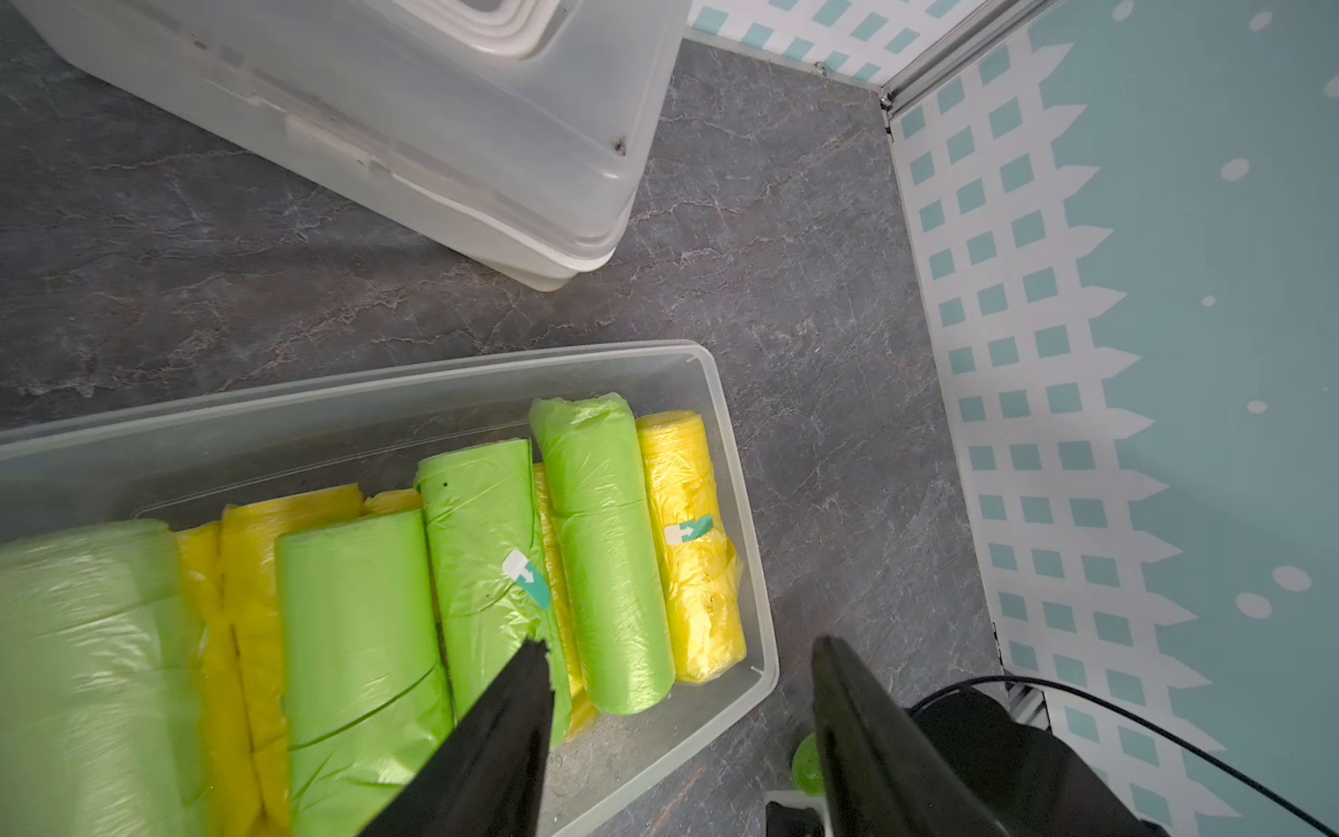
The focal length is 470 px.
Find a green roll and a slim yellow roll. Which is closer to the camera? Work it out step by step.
Green roll: pixel (583, 431), depth: about 23.1 cm
Slim yellow roll: pixel (694, 550), depth: about 25.6 cm
Depths: 23.1 < 25.6
Closer: green roll
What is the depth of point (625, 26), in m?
0.21
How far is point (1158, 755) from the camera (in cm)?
49.3
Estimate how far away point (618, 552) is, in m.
0.23
